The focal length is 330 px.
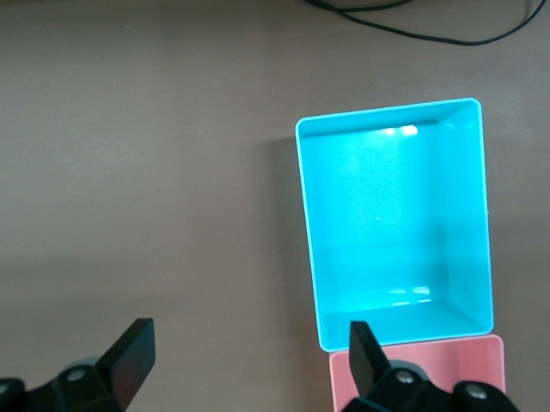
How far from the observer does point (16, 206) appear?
0.546m

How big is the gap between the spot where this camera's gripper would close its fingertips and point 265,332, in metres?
0.424

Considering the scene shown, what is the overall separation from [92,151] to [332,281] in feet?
1.455

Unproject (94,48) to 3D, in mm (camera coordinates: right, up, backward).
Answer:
(-289, 252, -520)

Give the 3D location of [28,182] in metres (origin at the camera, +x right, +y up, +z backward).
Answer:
(-0.409, 0.041, -0.542)

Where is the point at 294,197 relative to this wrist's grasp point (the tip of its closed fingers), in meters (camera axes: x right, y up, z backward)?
(0.038, 0.075, -0.375)

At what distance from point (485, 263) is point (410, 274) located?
0.139 m

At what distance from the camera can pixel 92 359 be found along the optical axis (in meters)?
0.558

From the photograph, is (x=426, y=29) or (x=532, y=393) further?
(x=532, y=393)

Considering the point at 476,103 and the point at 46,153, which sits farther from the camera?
the point at 46,153

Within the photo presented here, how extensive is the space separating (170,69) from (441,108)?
15.84 inches

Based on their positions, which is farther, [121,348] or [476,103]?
[476,103]

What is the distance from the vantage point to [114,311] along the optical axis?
1.838 feet

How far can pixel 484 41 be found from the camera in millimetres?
512

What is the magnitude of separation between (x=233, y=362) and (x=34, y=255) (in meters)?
0.380

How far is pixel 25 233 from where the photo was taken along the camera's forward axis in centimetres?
54.9

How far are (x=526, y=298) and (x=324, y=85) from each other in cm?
48.5

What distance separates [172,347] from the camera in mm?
565

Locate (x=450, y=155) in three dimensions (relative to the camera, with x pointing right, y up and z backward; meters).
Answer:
(0.255, 0.076, -0.485)

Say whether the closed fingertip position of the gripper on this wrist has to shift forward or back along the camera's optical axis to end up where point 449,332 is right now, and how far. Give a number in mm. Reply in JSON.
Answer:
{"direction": "forward", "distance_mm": 263}

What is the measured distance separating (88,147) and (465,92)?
1.999ft

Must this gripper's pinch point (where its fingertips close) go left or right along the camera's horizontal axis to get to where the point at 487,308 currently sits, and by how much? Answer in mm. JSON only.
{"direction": "right", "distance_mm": 274}

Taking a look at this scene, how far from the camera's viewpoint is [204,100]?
0.526 meters

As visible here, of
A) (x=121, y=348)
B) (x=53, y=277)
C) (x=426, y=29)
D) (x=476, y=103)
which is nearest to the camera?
(x=121, y=348)

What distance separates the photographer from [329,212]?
1.746 feet

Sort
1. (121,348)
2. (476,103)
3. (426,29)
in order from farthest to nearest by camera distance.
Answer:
(426,29) > (476,103) > (121,348)

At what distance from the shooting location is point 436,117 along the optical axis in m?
0.478
